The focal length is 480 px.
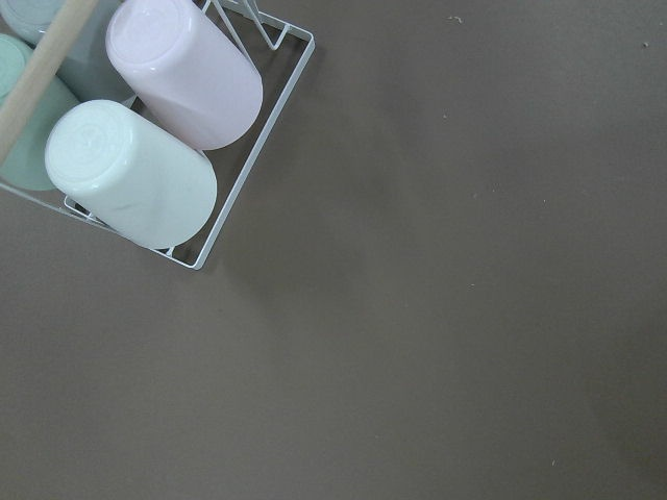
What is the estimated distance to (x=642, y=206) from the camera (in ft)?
1.274

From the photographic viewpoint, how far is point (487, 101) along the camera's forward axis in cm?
41.1

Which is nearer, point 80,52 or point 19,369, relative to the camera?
point 80,52

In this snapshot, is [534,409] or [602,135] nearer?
[534,409]

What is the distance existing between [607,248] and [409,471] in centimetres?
23.5

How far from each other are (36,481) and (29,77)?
1.047 feet

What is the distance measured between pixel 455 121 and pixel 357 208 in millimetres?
112

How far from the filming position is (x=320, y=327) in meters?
0.392

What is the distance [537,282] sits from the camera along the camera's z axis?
15.17 inches

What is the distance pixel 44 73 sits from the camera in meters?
0.259

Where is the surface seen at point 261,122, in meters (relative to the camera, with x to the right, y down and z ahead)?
(-0.063, -0.114, 0.422)

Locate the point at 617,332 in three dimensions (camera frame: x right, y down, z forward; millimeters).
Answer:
(220, 62, 375)

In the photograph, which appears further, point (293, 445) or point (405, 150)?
point (405, 150)

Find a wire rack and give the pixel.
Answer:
[255,153]

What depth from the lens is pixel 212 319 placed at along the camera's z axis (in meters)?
0.399

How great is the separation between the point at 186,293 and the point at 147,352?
57mm

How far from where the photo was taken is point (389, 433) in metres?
0.376

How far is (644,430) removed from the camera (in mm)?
363
